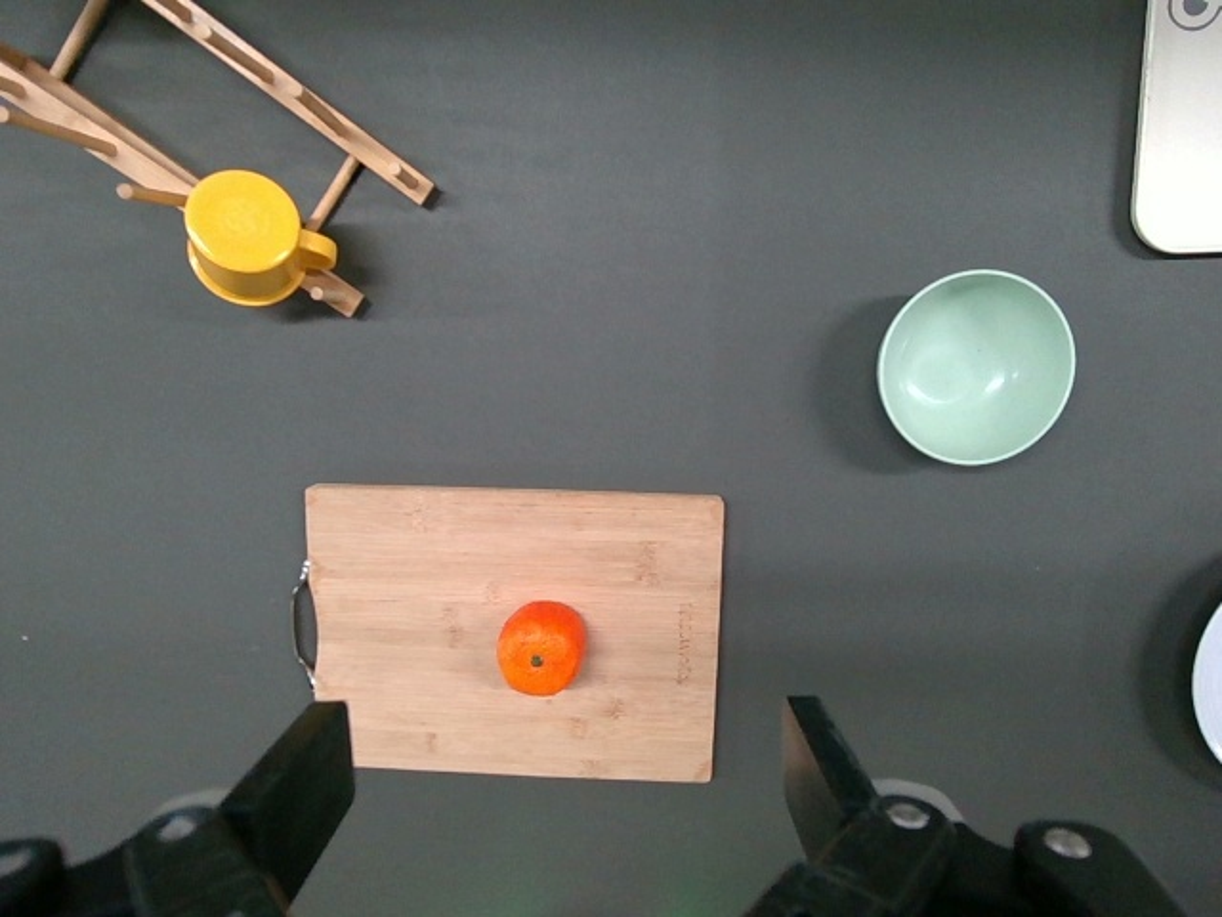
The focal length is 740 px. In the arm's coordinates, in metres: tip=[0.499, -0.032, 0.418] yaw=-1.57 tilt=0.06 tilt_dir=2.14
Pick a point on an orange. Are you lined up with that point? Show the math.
Orange: at (541, 648)
Where the gripper would land: (632, 479)
Gap right in the picture ≈ -0.066 m
Gap up in the picture ≈ -0.114 m
Picture right, in the arm's axes = (cos(yaw), sin(yaw)) = (cos(-1.57), sin(-1.57)) = (0.001, -1.000)
Picture up, in the arm's axes = (-sin(yaw), cos(yaw)) = (1.000, 0.001)
Move = gap right * picture right + gap up * picture up = -0.066 * (0.001, -1.000) + (-0.114) * (1.000, 0.001) = (-0.114, 0.066) m
Target = tip + move = (0.499, -0.032) + (-0.114, 0.066) = (0.385, 0.034) m
Length of the move = sqrt((-0.114)^2 + 0.066^2) = 0.132 m
Lined up (within 0.02 m)? 0.132 >= 0.02, so no
